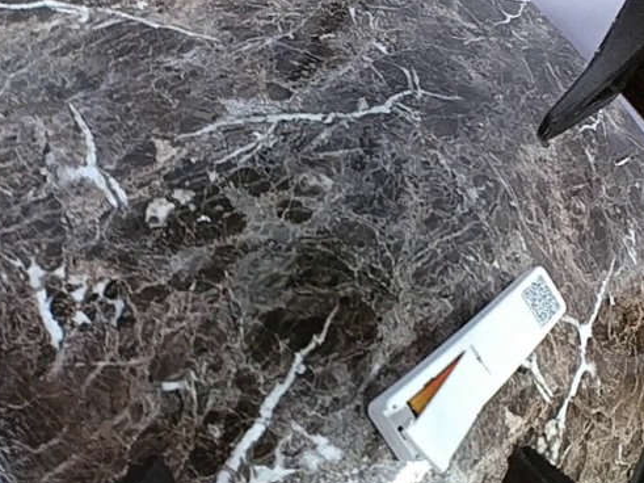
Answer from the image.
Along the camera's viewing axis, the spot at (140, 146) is 21.7 cm out.
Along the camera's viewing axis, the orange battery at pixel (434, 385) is 19.8 cm out.
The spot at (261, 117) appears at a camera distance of 25.5 cm.
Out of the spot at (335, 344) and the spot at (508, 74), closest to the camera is the spot at (335, 344).
